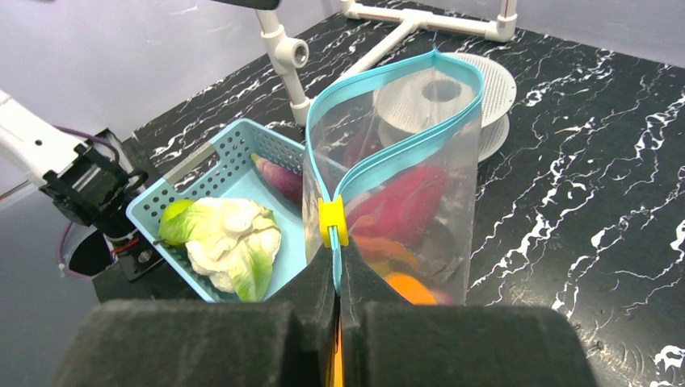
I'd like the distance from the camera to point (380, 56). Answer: 69.1 centimetres
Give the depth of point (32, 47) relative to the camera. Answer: 59.7 centimetres
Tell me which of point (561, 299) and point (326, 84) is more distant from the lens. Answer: Point (326, 84)
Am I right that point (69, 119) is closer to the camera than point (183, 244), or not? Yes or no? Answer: No
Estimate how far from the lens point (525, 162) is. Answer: 47.6 centimetres
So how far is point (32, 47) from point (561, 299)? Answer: 87.6 centimetres
